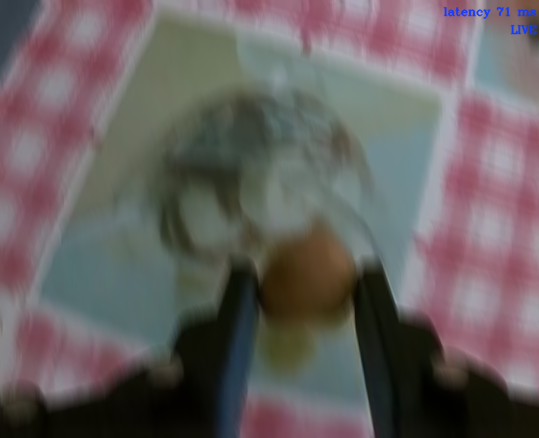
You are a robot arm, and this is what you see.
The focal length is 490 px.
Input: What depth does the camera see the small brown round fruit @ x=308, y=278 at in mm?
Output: 113 mm
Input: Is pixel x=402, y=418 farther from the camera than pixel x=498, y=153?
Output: no
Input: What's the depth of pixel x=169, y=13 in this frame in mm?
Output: 171 mm
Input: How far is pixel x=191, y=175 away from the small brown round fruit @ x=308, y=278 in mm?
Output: 65 mm
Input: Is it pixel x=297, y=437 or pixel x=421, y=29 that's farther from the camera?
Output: pixel x=421, y=29
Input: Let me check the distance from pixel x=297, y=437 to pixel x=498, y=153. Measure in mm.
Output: 124 mm
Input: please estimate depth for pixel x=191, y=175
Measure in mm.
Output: 160 mm
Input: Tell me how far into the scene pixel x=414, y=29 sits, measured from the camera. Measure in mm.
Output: 173 mm
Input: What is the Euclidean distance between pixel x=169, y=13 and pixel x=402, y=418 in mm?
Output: 160 mm
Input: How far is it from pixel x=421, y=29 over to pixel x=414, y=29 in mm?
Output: 3 mm
